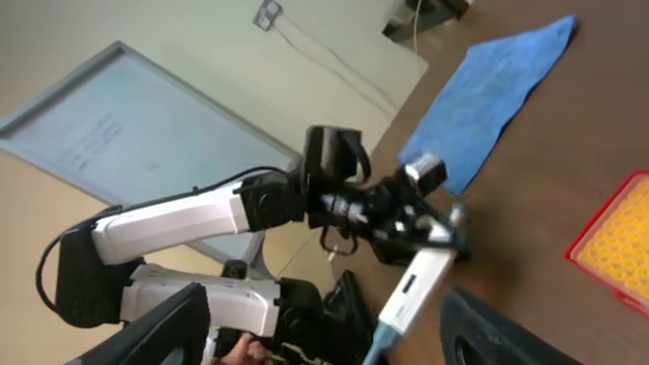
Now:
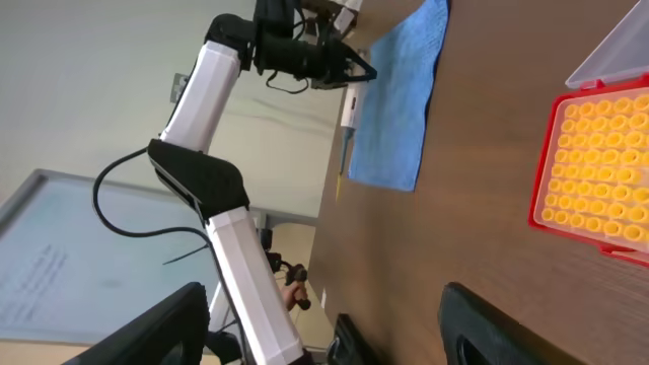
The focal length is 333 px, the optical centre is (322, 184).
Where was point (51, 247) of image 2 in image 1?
[112, 116]
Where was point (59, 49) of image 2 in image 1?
out of view
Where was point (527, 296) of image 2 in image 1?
[530, 309]
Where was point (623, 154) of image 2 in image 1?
out of view
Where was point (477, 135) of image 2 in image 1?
[543, 168]
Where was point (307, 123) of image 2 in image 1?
[369, 91]
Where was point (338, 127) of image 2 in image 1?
[404, 108]
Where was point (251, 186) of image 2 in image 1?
[296, 129]
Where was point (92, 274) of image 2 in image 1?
[139, 153]
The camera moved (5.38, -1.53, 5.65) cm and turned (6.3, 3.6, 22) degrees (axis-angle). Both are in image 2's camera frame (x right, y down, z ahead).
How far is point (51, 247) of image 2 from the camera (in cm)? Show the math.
Match in image 1: (112, 116)
Lens distortion: small
Corrected for the turn = (112, 116) rotated by (-6.3, -3.6, -22) degrees = (79, 241)
Shift in x = 79 - 51 = 28 px
Pixels from centre = 79 - 322 = -243 px
Depth = (focal length * move right - pixels from centre * move ahead) / shift = (333 * 5.38 - (-243) * 5.65) / 28 = (1791.54 - (-1372.95)) / 28 = 3164.49 / 28 = 113.0 cm
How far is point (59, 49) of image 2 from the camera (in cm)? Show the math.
Match in image 1: out of view, so can't triangulate
Depth by eye ≈ 147.0 cm
